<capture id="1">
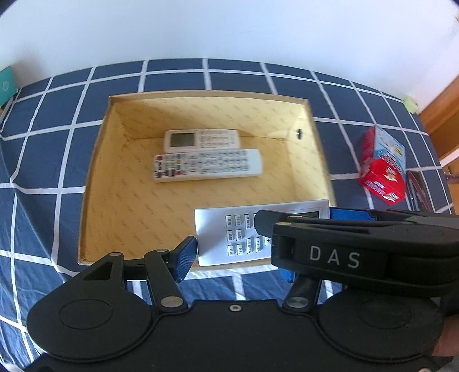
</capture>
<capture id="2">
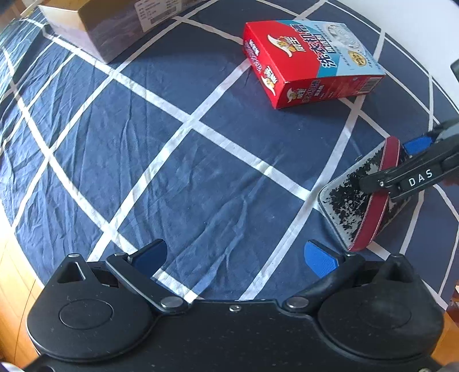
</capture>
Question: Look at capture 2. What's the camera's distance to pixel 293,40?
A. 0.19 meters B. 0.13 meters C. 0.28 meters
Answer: A

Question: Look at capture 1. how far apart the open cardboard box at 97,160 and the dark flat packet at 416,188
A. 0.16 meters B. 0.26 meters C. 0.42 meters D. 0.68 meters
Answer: D

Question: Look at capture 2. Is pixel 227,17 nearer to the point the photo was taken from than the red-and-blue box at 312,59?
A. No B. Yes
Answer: A

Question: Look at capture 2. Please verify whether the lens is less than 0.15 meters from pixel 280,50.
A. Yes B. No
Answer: B

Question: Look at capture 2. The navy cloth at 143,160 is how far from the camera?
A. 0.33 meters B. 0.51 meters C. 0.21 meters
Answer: C

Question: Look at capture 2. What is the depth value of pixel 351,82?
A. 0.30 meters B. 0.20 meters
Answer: B

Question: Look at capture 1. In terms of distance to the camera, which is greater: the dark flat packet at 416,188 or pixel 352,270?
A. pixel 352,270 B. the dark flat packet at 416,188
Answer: B

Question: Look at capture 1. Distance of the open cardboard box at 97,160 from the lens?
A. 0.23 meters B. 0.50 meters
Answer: A

